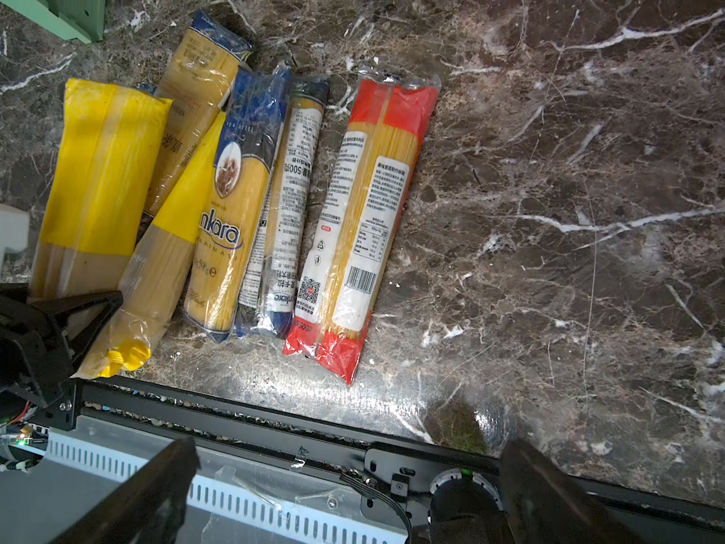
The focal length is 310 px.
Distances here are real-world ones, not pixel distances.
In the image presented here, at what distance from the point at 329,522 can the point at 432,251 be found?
29.6 cm

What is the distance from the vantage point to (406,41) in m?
0.342

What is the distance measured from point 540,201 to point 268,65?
0.343m

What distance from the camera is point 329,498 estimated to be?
0.327 metres

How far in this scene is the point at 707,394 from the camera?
10.77 inches

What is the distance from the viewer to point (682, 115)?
29.0 centimetres

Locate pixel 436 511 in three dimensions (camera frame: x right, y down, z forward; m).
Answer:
(0.066, 0.204, 0.275)

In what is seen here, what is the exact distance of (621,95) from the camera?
0.300m

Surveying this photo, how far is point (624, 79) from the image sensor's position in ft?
0.985

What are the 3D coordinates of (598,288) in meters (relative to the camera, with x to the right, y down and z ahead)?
(0.218, 0.015, 0.294)

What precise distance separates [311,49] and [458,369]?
1.234 feet

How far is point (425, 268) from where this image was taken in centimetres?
32.5

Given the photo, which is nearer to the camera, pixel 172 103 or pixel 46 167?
pixel 172 103

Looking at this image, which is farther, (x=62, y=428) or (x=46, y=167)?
(x=46, y=167)

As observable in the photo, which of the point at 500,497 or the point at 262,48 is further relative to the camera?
the point at 262,48

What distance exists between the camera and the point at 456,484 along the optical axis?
29.2 centimetres

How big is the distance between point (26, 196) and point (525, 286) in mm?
704
